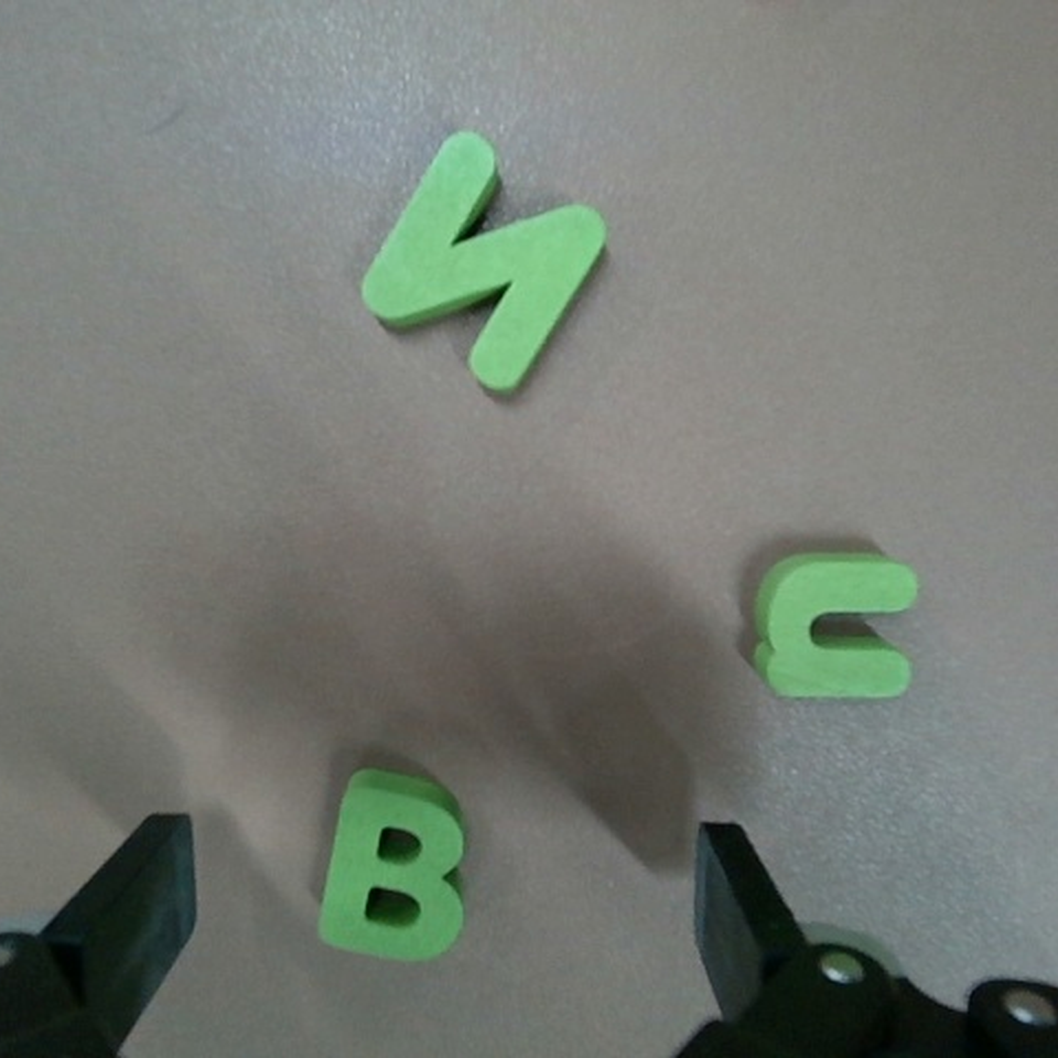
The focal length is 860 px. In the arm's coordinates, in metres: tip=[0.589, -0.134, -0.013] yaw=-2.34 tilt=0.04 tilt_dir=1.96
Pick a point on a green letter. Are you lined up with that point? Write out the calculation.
Green letter: at (393, 904)
Spot straight below the gripper: (447, 861)
Gap right in the picture ≈ -0.010 m
Gap up in the picture ≈ -0.004 m
Picture right, in the arm's axes = (cos(yaw), sin(yaw)) = (cos(-2.34), sin(-2.34)) = (-0.696, -0.718)
Picture up, in the arm's axes = (-sin(yaw), cos(yaw)) = (0.718, -0.696)
Move = gap right · picture right + gap up · picture up = -0.010 · (-0.696, -0.718) + (-0.004) · (0.718, -0.696) = (0.004, 0.010) m
Goal = tip + move = (0.589, -0.134) + (0.004, 0.010) = (0.593, -0.124) m
Length of the move = √(0.004² + 0.010²) = 0.011 m
Lined up (within 0.02 m)? 0.011 < 0.02, so yes
